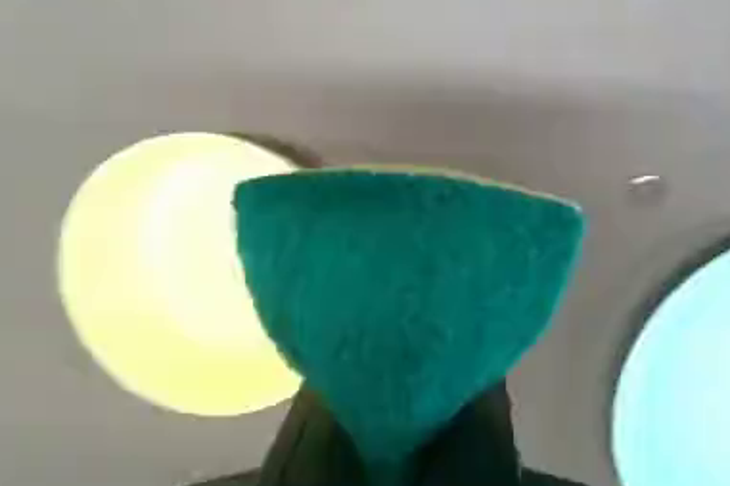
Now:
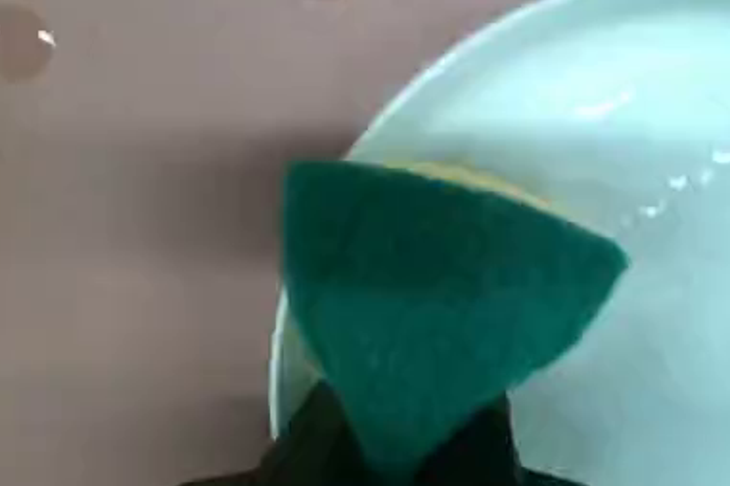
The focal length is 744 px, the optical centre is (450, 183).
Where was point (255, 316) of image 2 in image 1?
[593, 367]
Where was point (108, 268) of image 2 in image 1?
hidden
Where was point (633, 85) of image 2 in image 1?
out of view
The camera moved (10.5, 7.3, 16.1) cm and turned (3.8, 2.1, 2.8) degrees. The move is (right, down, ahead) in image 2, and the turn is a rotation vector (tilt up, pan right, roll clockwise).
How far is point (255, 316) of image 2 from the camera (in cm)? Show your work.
In image 1: (593, 367)
Lens distortion: small
With the camera's turn undone = (593, 367) rotated by (-3.8, -2.1, -2.8) degrees = (577, 412)
Parallax in x = 577 - 255 = 322 px
Pixels from centre = 577 - 450 = 127 px
Depth = (focal length * move right - pixels from centre * move ahead) / parallax = (744 * 10.5 - 127 * 16.1) / 322 = (7812 - 2044.7) / 322 = 5767.3 / 322 = 17.9 cm
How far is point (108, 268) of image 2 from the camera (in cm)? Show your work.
In image 1: hidden, so can't triangulate
Depth ≈ 17.6 cm
